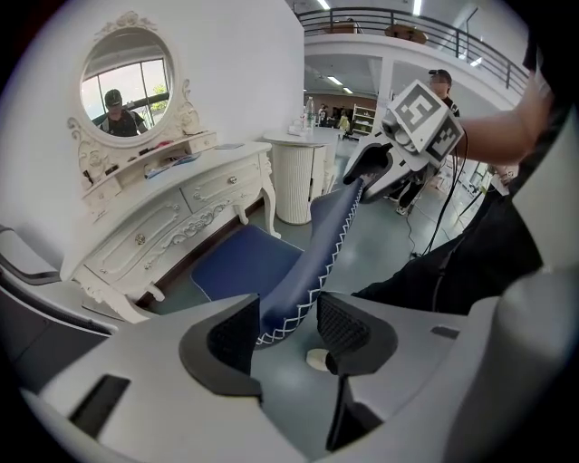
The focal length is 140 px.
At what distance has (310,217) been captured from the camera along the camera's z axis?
4.272ft

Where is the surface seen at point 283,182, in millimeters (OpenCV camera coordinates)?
(-50, -386, 1036)

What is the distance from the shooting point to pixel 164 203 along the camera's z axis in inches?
13.59

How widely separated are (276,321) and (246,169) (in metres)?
0.620

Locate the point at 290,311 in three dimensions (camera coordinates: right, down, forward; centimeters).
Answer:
(0.1, 5.2, 8.2)

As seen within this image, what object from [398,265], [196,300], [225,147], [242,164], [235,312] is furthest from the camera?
[398,265]

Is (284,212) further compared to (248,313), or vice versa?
(284,212)

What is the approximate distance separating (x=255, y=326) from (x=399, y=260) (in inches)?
57.04

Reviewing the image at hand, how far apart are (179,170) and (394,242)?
1.735 meters

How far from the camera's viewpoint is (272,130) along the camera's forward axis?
44.65 inches

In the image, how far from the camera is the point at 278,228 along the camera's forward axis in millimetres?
1275

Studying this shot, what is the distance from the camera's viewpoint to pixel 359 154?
0.683 feet

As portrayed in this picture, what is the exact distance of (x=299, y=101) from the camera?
126.7 cm

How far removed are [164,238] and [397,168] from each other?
2.104ft

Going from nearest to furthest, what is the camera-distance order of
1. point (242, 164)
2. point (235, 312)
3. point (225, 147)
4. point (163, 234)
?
point (235, 312), point (163, 234), point (242, 164), point (225, 147)

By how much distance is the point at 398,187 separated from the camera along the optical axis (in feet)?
0.547

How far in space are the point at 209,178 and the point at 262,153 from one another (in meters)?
0.310

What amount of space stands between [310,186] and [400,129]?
3.198 ft

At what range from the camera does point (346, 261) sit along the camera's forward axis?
1.068 metres

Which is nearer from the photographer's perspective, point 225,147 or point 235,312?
point 235,312

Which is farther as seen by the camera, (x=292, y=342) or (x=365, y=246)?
(x=365, y=246)

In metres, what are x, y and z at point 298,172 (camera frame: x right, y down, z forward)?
(0.066, -0.428, 0.941)

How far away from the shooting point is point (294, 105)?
1225mm
